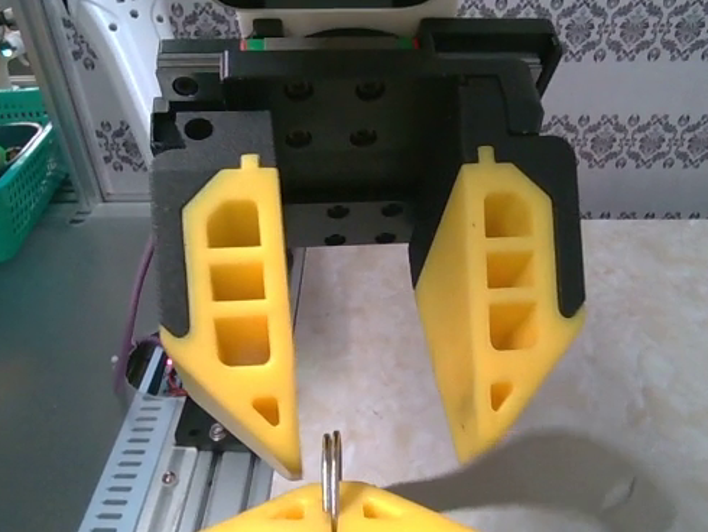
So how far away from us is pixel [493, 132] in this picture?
It's about 12.9 cm away.
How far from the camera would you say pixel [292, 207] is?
Roughly 16.0 cm.
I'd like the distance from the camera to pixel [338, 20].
Maybe 14.0 cm.
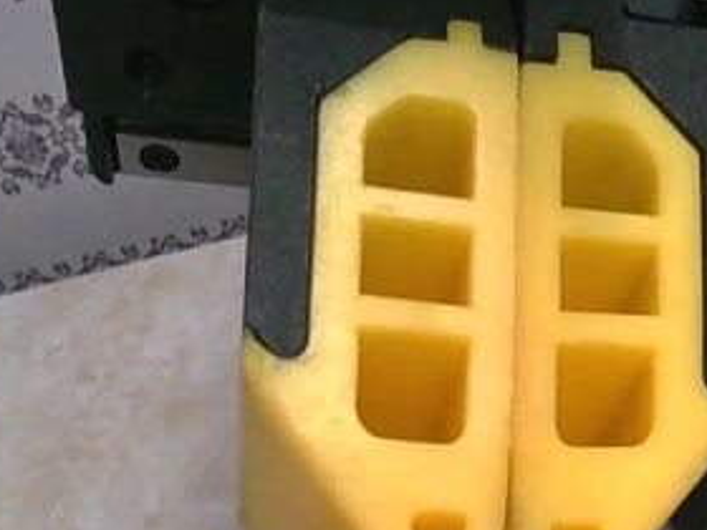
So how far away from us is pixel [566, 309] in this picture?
It's about 10.3 cm away.
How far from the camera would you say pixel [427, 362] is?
Roughly 9.5 cm.
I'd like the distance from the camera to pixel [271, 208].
Maybe 9.6 cm.
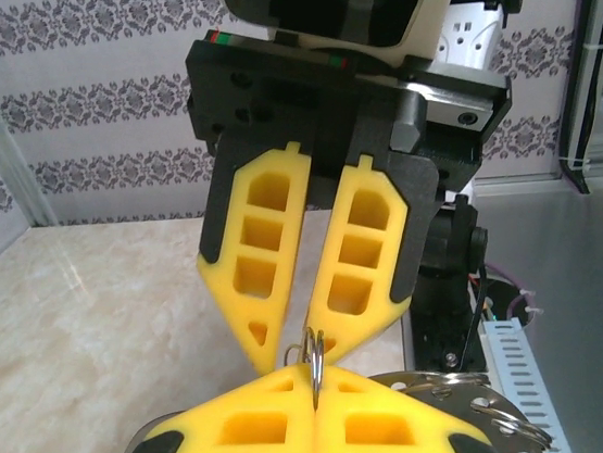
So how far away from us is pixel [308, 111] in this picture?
It's about 12.4 cm away.
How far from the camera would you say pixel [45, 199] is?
Roughly 90.6 cm.
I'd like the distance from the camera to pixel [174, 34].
Maybe 68.4 cm.
